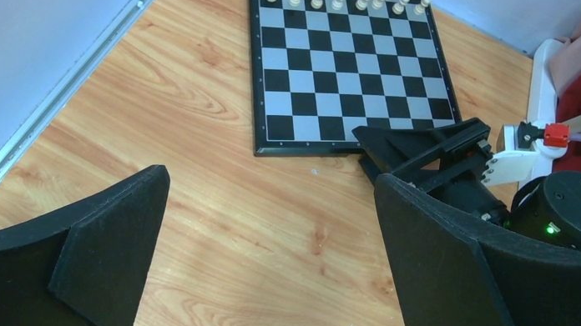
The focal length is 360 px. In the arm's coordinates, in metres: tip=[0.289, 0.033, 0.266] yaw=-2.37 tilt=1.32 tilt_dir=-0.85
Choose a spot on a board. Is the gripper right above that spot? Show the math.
Board: pixel (350, 67)
Spot straight below the gripper: (225, 253)
Offset right in the picture ~ 0.145 m
Offset up in the picture ~ 0.237 m
Picture right, in the arm's axes = (cos(yaw), sin(yaw)) = (cos(-2.37), sin(-2.37)) = (-0.717, -0.697)
Picture up, in the arm's axes = (-sin(yaw), cos(yaw)) = (0.697, -0.717)
Move = offset right * picture right + offset up * picture up = 0.145 * (-0.717, -0.697) + 0.237 * (0.697, -0.717) = (0.061, -0.271) m
Goal = tip + move = (0.289, 0.033) + (0.061, -0.271) = (0.350, -0.238) m
Length of the move = sqrt(0.061**2 + (-0.271)**2) = 0.278 m
Lined up (within 0.02 m)? 0.278 >= 0.02, so no
